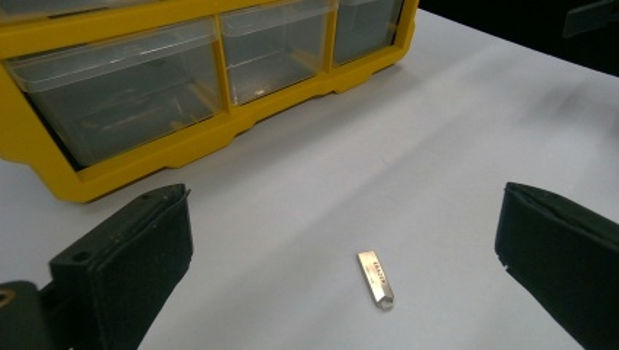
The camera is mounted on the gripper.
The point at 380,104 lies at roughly 34.7 cm from the camera.
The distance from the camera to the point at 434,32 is 50.2 cm.
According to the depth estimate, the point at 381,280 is 20.0 cm from the camera.
